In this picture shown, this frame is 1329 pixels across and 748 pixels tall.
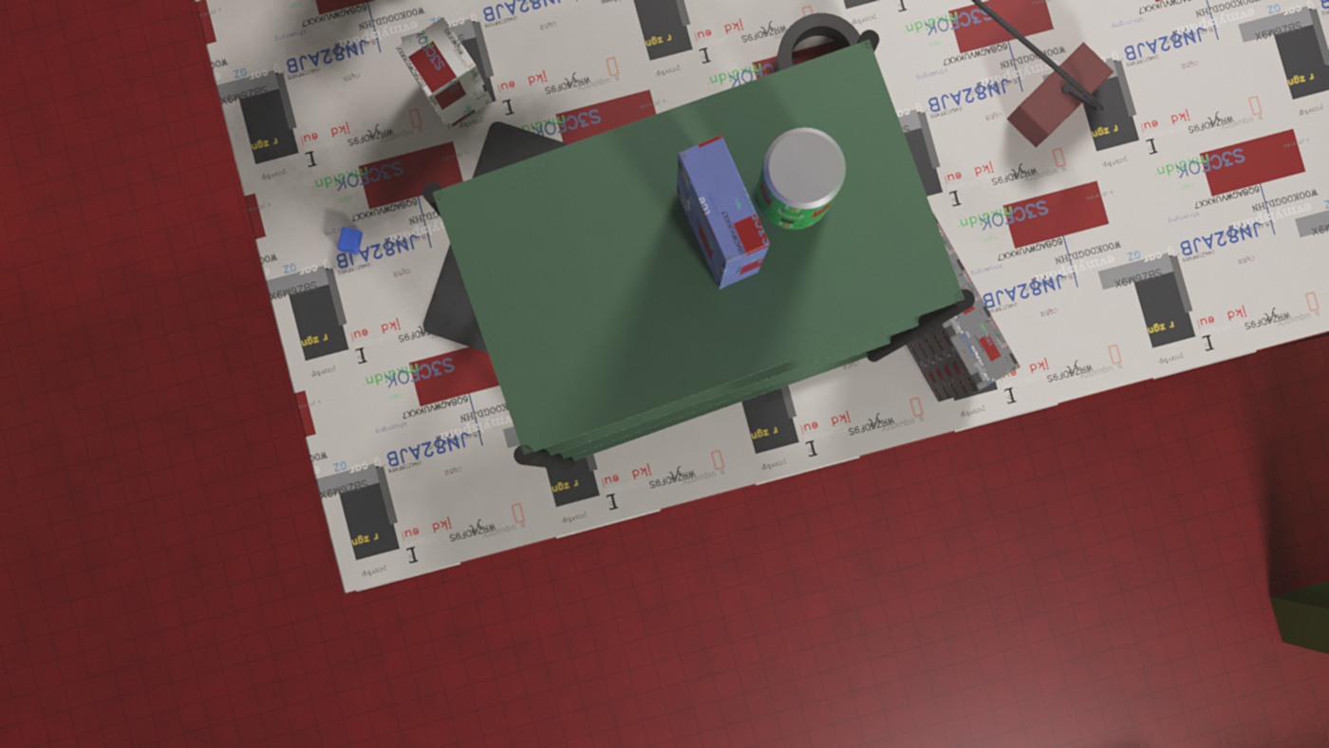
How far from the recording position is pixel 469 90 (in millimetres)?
2077

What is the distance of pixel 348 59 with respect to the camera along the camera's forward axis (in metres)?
2.19

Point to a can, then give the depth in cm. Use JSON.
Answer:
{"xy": [800, 177], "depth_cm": 138.4}

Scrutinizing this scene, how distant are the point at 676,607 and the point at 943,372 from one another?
1031mm

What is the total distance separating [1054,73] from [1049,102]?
3.7 cm

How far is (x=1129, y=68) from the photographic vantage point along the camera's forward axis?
218.6 cm

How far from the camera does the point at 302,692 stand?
2.92 m

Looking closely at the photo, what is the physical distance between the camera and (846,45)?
7.096 ft

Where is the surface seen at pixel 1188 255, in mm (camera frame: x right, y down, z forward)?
(659, -149, 2171)

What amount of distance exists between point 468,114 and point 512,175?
69.2 centimetres

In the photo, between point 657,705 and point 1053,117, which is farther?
point 657,705

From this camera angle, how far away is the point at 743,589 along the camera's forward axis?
9.600ft

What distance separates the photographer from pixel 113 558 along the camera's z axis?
9.616 feet

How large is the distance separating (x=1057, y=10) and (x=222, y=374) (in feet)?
5.05

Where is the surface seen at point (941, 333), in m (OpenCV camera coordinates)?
(0.307, -0.045, 1.913)

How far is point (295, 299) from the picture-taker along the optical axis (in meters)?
2.17

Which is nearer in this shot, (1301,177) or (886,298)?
(886,298)

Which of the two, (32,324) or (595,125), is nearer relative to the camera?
(595,125)

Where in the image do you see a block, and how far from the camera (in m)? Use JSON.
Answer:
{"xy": [349, 240], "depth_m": 2.147}
